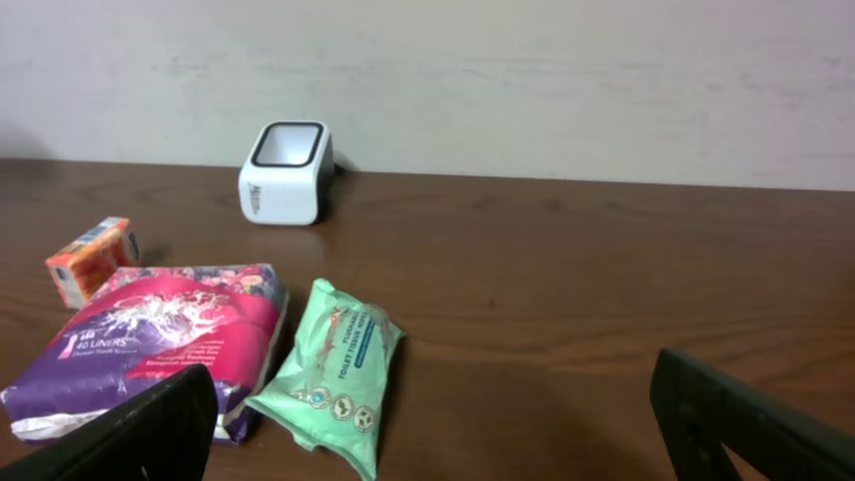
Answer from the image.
With columns numbered from the left edge, is the column shift that would bring the white box-shaped barcode scanner to the centre positive or negative? Format: JSON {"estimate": "positive"}
If the gripper's shell got scuffed by the packet located at (322, 396), which side, right or left in the camera's view, would the scuff least likely be on? Format: JSON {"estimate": "right"}
Which of the white box-shaped barcode scanner or the packet located at (322, 396) leaves more empty space between itself and the bottom of the image? Format: JSON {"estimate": "the white box-shaped barcode scanner"}
Which of the white box-shaped barcode scanner or the packet located at (322, 396) could a straight wire from the camera reach only using the longer length? Format: JSON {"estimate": "the white box-shaped barcode scanner"}
A laser rangefinder at the camera fires one pulse that strikes both the packet located at (322, 396) and the white box-shaped barcode scanner. Does the reflection off the packet located at (322, 396) come back earlier? Format: JSON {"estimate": "yes"}
If only the left half of the picture were kept, would the white box-shaped barcode scanner be cropped out? Format: JSON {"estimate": "no"}
